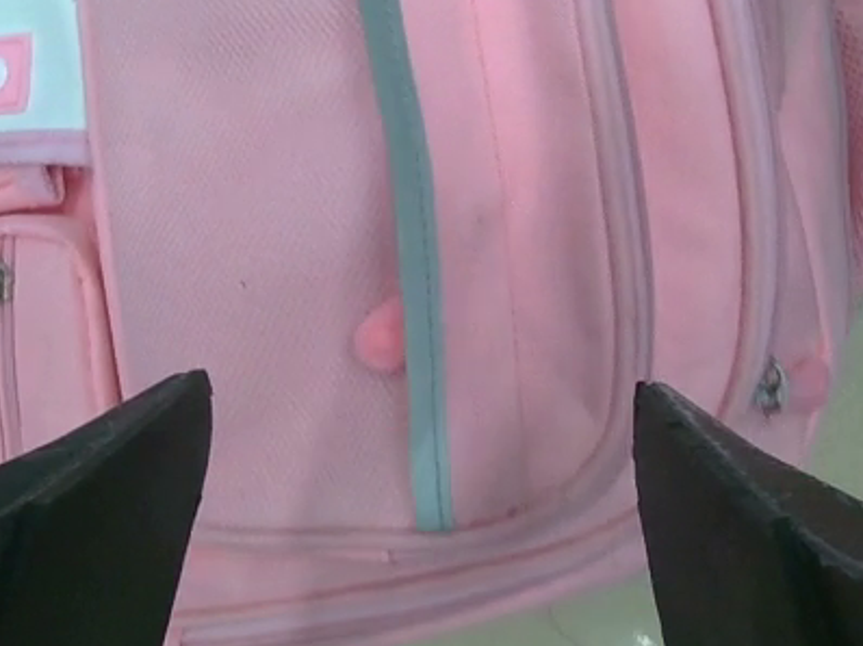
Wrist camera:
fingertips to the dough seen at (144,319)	No dough in view
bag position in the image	(300,126)
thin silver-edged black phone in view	NO
